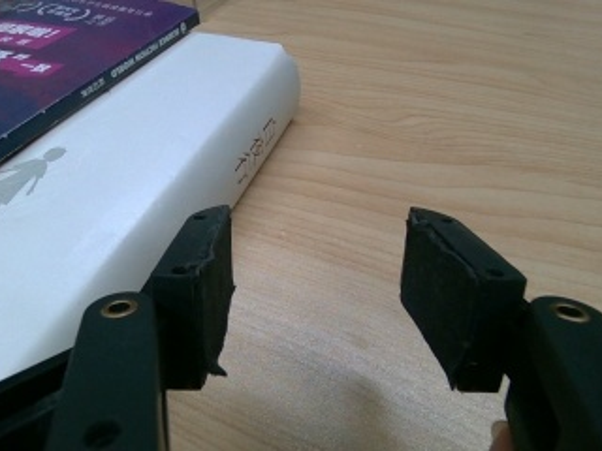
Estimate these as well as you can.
**Does point (98, 106) or point (580, 76) sit farther from the camera?**
point (580, 76)

**Depth reading at point (194, 168) (centimeters)? Leave out the unit.**
13.7

**Could you estimate how far point (593, 267) is from the camera (centimeters)? Leave out the unit.**
15.7

**How far off is point (134, 113) from whoever took this picture (centimeters)? Leave out the unit.**
15.2

